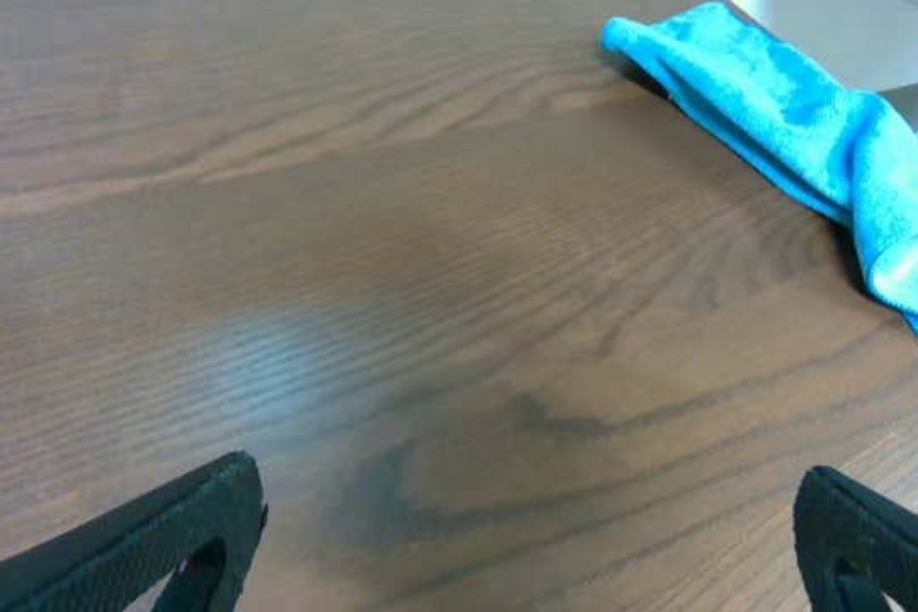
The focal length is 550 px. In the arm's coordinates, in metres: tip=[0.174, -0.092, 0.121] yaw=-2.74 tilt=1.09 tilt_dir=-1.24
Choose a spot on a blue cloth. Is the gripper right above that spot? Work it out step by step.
Blue cloth: at (820, 133)
Going straight down, the gripper lands: below the picture
Offset right in the picture ≈ 0.210 m
Offset up in the picture ≈ 0.288 m
Picture right, in the arm's axes = (cos(yaw), sin(yaw)) = (cos(-2.74), sin(-2.74)) = (-0.920, -0.391)
Picture up, in the arm's axes = (-sin(yaw), cos(yaw)) = (0.391, -0.920)
Move = offset right × picture right + offset up × picture up = 0.210 × (-0.920, -0.391) + 0.288 × (0.391, -0.920) = (-0.081, -0.347) m
Target = tip + move = (0.174, -0.092) + (-0.081, -0.347) = (0.093, -0.439) m
Length of the move = √((-0.081)² + (-0.347)²) = 0.356 m
Lined up (within 0.02 m)? 0.356 ≥ 0.02, so no
